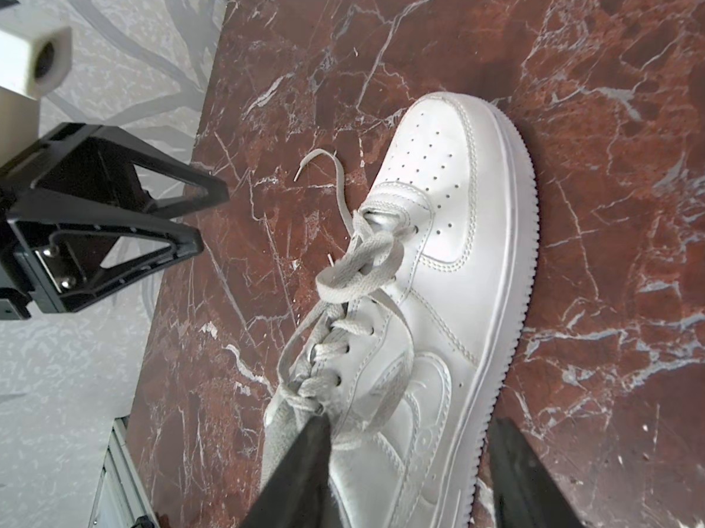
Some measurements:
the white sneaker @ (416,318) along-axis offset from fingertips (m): 0.092
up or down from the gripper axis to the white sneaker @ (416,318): down
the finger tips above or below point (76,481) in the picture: above
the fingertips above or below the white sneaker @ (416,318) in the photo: below
